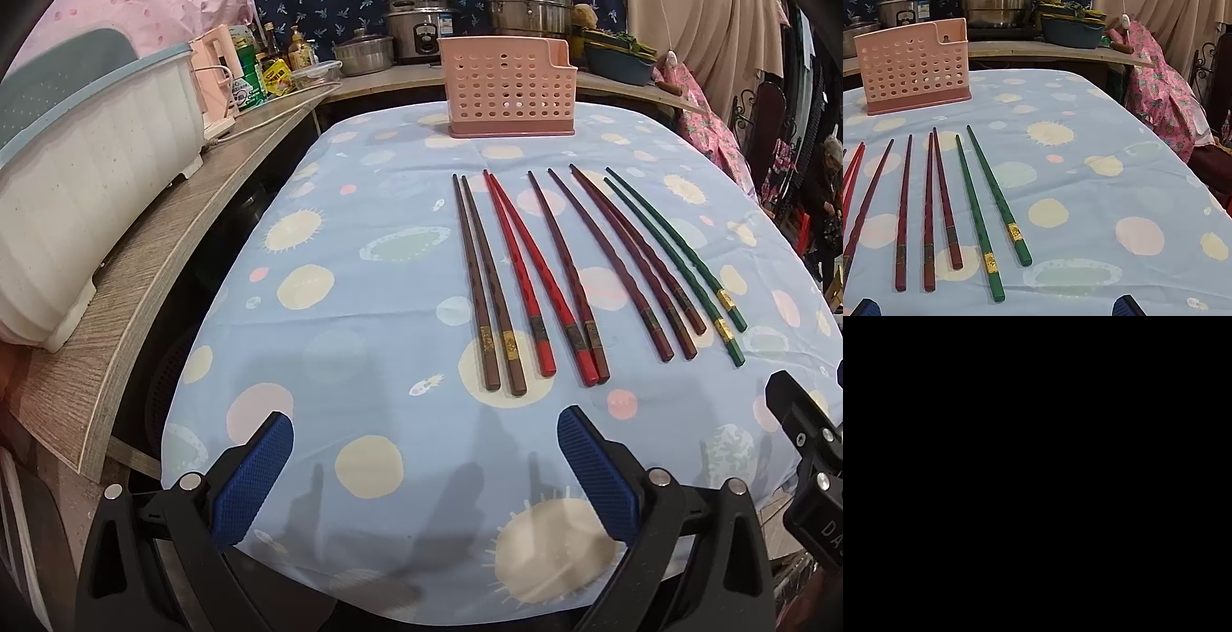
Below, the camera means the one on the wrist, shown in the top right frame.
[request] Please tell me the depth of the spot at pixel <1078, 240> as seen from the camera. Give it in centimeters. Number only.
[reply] 22.2
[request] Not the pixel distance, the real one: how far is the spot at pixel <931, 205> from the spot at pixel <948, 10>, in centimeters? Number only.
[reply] 124.6
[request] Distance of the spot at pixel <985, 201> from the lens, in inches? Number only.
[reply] 10.0
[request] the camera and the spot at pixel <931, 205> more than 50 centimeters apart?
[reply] No.
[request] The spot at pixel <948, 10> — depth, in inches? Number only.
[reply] 46.6
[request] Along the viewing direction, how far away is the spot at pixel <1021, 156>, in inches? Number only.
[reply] 12.8
